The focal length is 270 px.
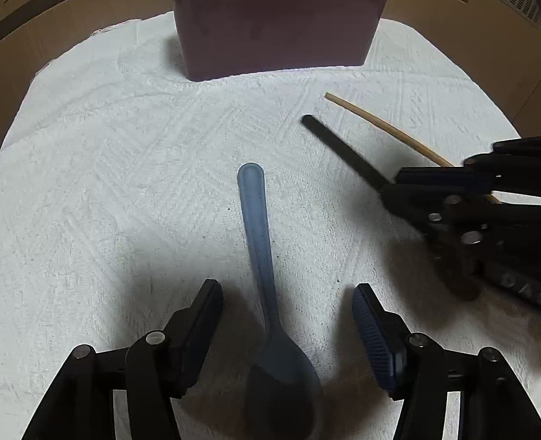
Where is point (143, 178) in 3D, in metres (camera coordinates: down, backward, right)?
(-0.025, -0.150, -0.078)

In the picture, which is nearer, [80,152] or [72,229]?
[72,229]

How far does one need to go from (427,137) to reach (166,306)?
0.22 metres

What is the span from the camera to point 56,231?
0.13 metres

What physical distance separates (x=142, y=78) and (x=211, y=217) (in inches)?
6.48

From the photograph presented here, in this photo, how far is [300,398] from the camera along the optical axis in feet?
0.32

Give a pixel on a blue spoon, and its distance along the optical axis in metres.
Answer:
(257, 234), 0.135 metres

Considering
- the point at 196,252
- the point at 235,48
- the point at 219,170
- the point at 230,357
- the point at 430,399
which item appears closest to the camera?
the point at 430,399

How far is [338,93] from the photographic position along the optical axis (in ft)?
0.65

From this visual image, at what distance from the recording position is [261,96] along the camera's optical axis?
0.623 feet

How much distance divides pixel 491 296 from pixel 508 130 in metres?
0.23

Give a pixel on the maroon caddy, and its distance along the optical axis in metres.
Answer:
(280, 22), 0.167 metres

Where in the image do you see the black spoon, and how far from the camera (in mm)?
(342, 148), 169 mm

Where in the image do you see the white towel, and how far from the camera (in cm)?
(112, 164), 15.5 cm

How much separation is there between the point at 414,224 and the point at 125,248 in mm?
166

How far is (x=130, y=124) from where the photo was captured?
0.17m

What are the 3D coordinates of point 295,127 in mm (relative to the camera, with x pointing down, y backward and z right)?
(-64, -175, 17)

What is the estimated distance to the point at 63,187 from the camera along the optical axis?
0.476ft

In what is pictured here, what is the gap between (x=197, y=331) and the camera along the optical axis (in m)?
0.08

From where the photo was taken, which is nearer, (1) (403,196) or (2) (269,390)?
(2) (269,390)

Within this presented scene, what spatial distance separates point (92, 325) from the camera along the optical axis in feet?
0.36
